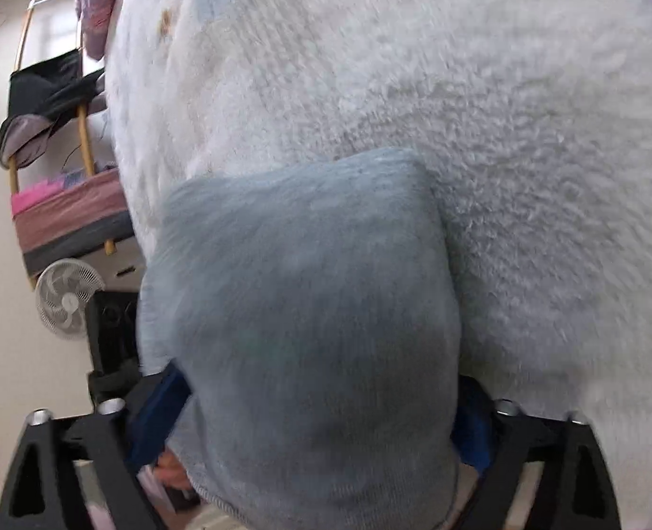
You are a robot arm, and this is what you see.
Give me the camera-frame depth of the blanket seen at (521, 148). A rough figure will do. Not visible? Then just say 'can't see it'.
6 centimetres
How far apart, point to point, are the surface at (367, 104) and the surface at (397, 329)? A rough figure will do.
8 centimetres
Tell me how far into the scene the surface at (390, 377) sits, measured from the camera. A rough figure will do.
7 centimetres
